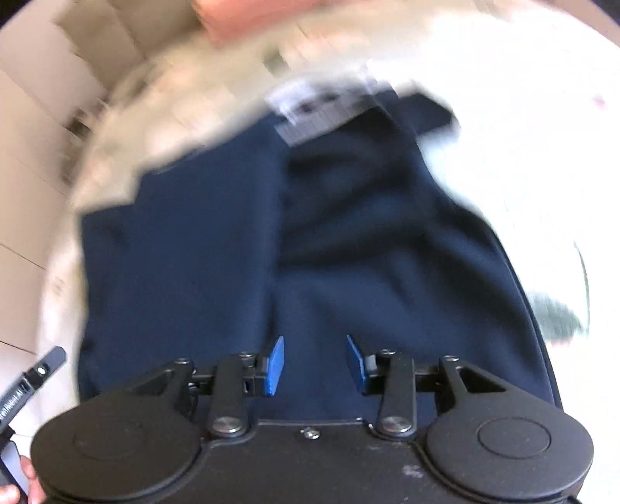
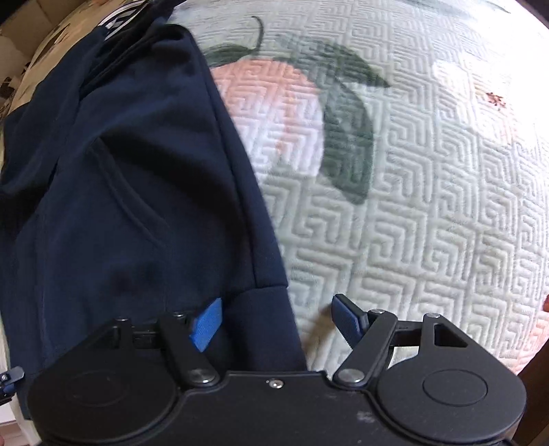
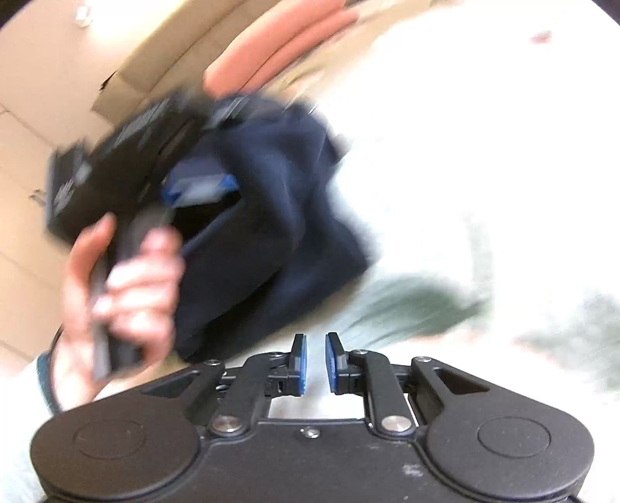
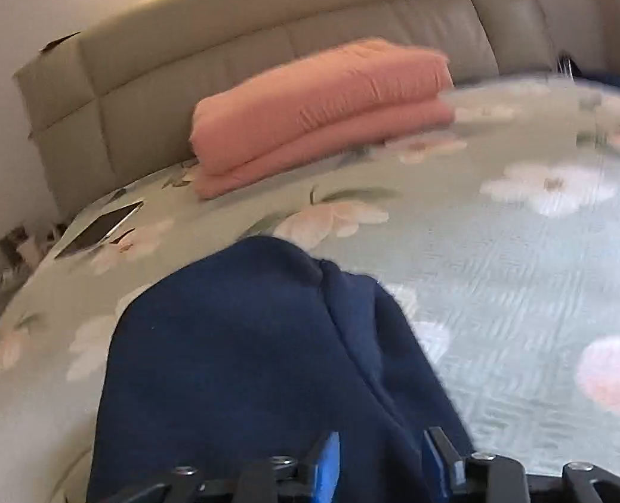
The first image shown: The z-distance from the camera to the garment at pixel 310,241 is 249 millimeters.
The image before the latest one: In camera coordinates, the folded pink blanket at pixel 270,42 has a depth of 735 millimeters.
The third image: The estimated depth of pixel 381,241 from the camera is 202 millimeters.
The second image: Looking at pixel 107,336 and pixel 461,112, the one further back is pixel 461,112.
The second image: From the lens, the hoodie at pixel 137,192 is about 194 millimeters away.
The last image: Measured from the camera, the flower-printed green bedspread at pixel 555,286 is 356 millimeters away.
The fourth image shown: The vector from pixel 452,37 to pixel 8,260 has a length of 1921 millimeters.
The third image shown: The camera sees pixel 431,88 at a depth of 259 millimeters.
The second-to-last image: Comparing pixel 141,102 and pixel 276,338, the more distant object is pixel 141,102.
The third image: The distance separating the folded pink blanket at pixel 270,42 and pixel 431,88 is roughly 781 millimeters.
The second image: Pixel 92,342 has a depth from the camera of 65 millimeters.
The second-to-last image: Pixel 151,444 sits 44 millimeters from the camera.
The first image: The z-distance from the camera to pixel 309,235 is 251 millimeters.
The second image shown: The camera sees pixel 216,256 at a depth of 168 millimeters.
